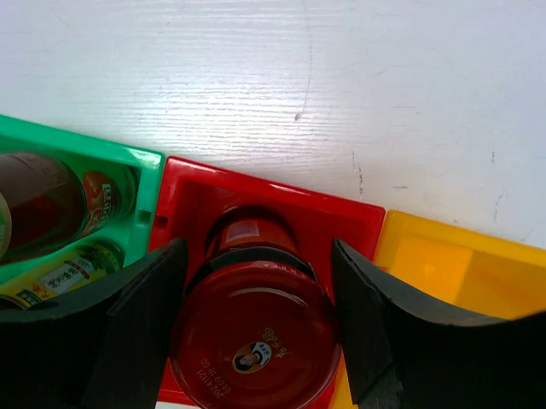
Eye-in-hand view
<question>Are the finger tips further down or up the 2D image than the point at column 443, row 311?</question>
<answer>Up.</answer>
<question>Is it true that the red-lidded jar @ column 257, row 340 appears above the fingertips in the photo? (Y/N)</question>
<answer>N.</answer>
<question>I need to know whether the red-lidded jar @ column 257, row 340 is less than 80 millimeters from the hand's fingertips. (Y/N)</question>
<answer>Y.</answer>
